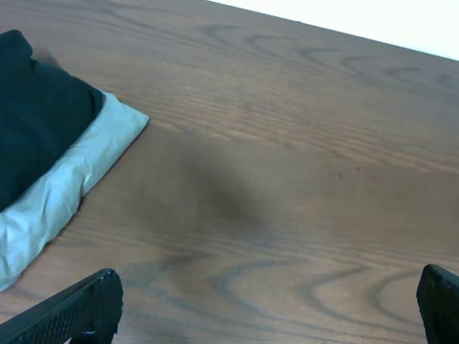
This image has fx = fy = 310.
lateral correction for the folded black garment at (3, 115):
left
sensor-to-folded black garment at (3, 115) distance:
314 millimetres
